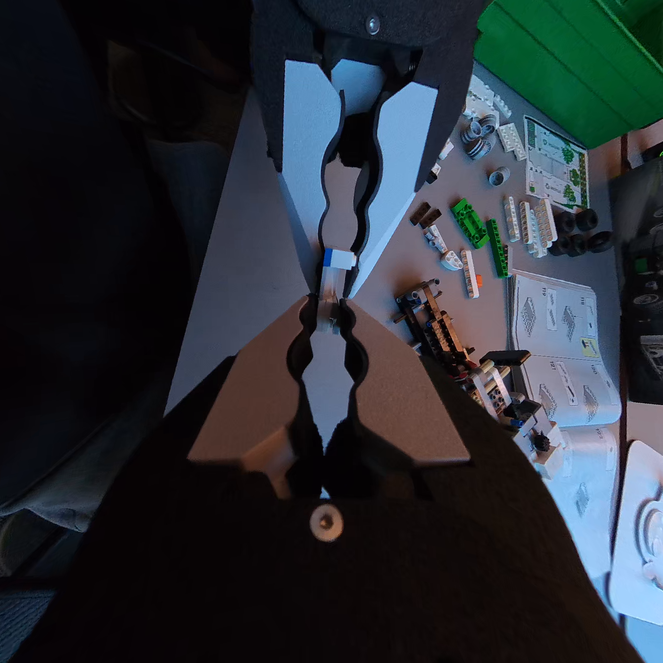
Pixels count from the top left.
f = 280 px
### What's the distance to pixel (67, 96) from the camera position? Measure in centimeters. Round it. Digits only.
16

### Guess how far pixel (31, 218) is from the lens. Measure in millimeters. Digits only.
155

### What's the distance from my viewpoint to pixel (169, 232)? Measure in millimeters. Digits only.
285

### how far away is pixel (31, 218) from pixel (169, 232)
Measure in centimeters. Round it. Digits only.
14

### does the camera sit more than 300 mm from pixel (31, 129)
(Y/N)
N

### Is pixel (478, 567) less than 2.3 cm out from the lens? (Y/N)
N

